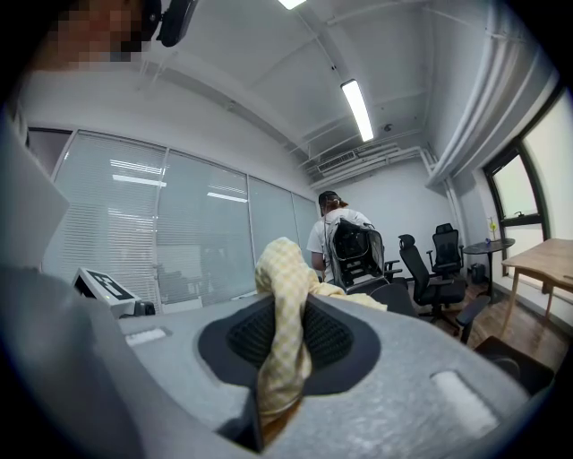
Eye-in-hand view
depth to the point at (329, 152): 3.405 m
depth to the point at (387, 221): 2.948 m
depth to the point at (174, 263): 1.106 m
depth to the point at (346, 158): 2.924 m
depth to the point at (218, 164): 1.722 m
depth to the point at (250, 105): 1.830 m
